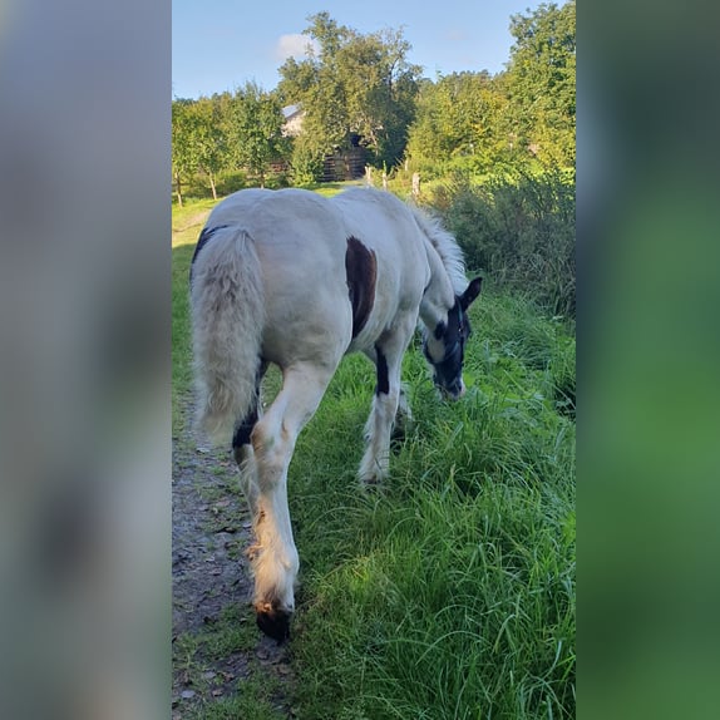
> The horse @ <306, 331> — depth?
approximately 84.4 inches
